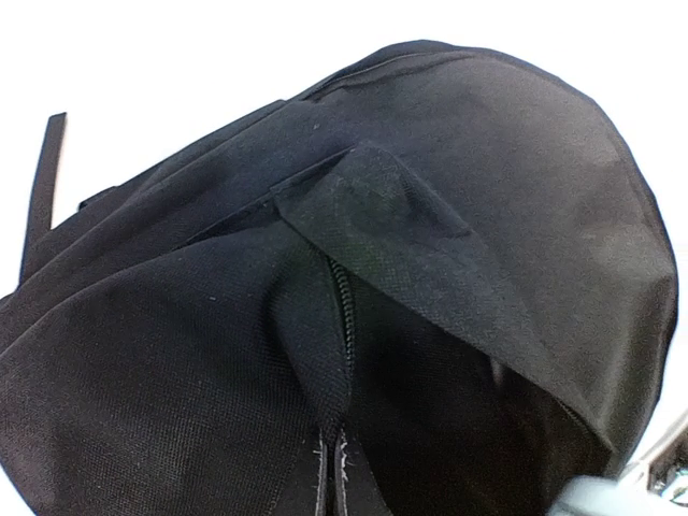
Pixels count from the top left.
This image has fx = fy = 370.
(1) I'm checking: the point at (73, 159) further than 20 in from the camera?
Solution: No
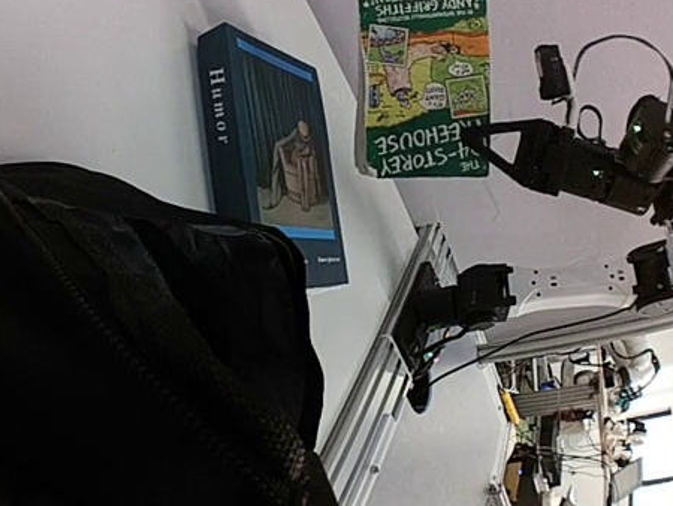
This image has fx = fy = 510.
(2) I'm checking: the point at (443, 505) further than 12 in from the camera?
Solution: Yes
